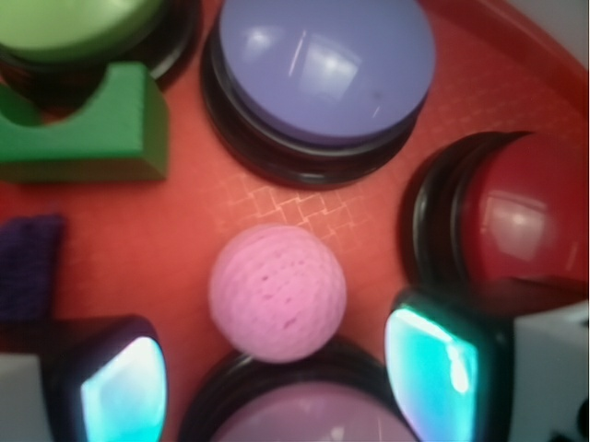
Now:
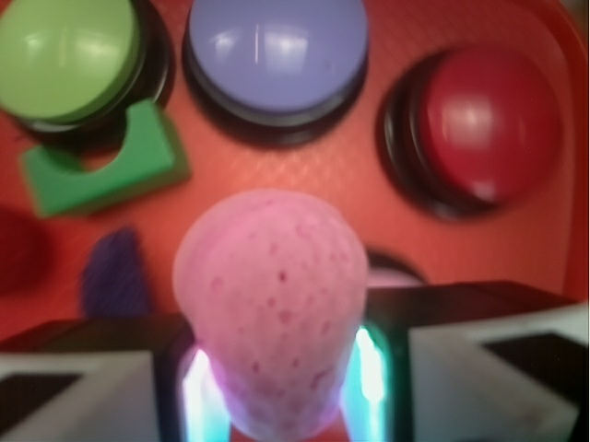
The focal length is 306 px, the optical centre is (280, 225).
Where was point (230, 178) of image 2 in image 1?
[211, 197]
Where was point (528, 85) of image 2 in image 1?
out of view
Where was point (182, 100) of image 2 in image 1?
[188, 90]
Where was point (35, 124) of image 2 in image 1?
[2, 55]
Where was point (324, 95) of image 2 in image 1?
[361, 133]
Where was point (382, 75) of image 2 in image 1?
[425, 141]
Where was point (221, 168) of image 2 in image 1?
[206, 182]
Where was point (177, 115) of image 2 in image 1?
[175, 104]
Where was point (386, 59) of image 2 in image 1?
[434, 126]
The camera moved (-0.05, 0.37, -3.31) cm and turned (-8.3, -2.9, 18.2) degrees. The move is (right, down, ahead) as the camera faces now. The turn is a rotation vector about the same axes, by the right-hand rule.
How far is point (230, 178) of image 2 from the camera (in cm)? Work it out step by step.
Match in image 1: (211, 197)
Lens distortion: small
Corrected for the turn = (211, 197) rotated by (8.3, 2.9, -18.2) degrees = (213, 174)
Parallax in x = 213 - 230 = -17 px
Pixels from centre = 213 - 280 = -67 px
Depth = (focal length * move right - pixels from centre * move ahead) / parallax = (306 * (-0.05) - (-67) * (-3.31)) / (-17) = (-15.3 - 221.77) / (-17) = -237.07 / (-17) = 13.9 cm
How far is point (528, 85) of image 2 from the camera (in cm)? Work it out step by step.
Match in image 1: out of view, so can't triangulate
Estimated depth ≈ 12.3 cm
